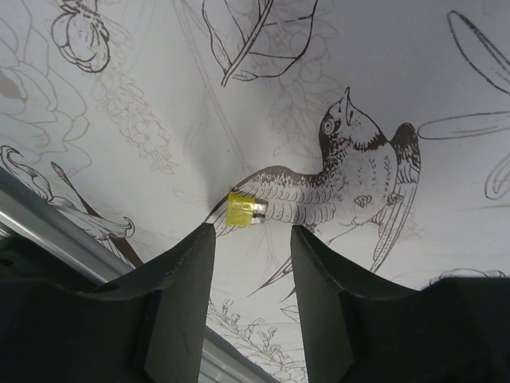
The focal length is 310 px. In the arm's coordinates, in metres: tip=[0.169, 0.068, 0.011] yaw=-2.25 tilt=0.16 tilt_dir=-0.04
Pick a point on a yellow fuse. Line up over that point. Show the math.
Yellow fuse: at (245, 211)
Going straight down, the gripper lands at: (243, 223)
Gap right in the image ≈ 0.001 m
Gap up in the image ≈ 0.008 m
Image right, in the arm's axes = (cos(yaw), sin(yaw)) = (cos(-2.25), sin(-2.25)) = (-0.628, -0.778)
Image up, in the arm's axes = (-sin(yaw), cos(yaw)) = (0.778, -0.628)
Move = gap right * image right + gap up * image up = 0.001 * (-0.628, -0.778) + 0.008 * (0.778, -0.628) = (0.006, -0.006) m
Goal = tip + move = (0.169, 0.068) + (0.006, -0.006) = (0.175, 0.062) m
Distance to move = sqrt(0.006^2 + (-0.006)^2) = 0.008 m
Already lined up (within 0.02 m)? 0.008 < 0.02, so yes
